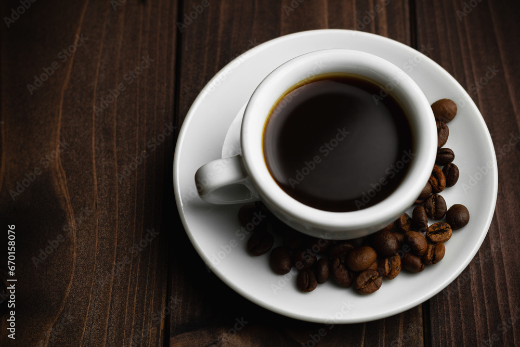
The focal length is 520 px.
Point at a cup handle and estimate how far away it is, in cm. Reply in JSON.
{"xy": [225, 182], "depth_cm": 19.7}
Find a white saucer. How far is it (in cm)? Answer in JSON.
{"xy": [225, 219], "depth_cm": 22.7}
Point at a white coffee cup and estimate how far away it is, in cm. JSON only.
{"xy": [290, 209], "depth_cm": 19.1}
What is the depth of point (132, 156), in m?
0.271
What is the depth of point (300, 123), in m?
0.224
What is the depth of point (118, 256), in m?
0.258
